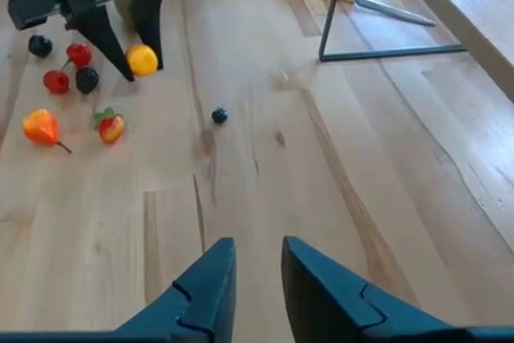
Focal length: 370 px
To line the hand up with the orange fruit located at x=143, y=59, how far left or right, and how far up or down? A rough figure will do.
97 mm to the left, 51 mm up
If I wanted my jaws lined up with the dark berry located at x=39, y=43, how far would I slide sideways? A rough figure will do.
226 mm to the left
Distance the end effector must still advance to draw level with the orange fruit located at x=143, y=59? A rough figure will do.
about 295 mm
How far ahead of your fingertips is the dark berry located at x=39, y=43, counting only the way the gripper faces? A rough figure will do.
about 353 mm
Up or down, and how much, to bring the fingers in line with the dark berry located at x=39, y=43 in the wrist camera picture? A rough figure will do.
68 mm up
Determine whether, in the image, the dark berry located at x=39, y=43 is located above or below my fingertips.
above
